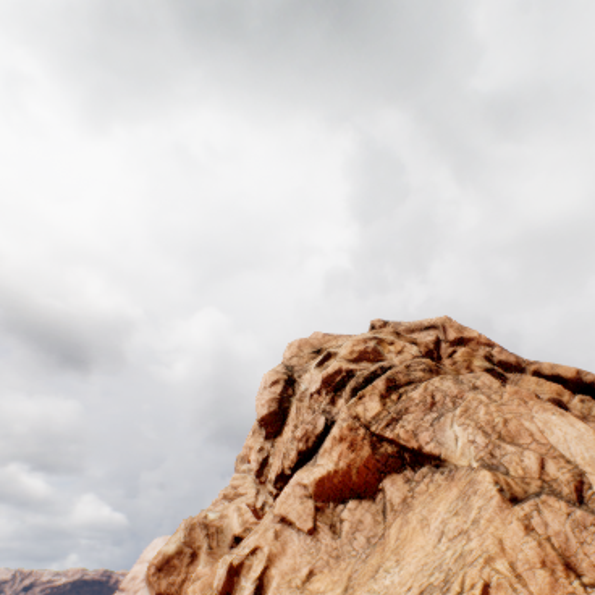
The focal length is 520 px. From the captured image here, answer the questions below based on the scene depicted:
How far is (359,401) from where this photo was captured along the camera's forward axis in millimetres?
25741

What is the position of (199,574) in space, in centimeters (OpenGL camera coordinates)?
(-510, -1500, -2652)

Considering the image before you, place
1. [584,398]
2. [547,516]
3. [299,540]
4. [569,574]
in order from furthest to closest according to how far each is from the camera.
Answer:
[584,398]
[299,540]
[547,516]
[569,574]

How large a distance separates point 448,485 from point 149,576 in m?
27.7

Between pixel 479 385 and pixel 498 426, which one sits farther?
pixel 479 385

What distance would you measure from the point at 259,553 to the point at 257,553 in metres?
0.07

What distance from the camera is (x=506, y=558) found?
1738 cm

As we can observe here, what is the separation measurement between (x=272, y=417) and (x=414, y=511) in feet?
32.7

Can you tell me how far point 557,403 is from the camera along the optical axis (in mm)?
29159

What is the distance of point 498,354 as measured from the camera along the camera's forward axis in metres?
33.5

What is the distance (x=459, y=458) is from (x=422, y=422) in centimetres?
259

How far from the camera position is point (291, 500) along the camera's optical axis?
23458 mm

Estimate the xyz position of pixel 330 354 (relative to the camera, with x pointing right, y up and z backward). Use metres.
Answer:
(2.02, -3.71, -29.52)

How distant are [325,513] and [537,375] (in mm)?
18210

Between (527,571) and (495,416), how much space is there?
8.71m

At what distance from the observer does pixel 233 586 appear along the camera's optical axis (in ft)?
71.5

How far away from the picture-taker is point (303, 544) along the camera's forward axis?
21967 mm

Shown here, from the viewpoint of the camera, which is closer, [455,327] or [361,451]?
[361,451]

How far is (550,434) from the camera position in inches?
942

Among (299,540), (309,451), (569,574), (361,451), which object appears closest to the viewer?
(569,574)

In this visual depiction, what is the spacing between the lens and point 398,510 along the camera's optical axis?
22.2 meters

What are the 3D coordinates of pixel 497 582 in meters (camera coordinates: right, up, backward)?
(7.06, -10.28, -16.65)

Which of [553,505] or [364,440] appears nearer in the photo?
[553,505]
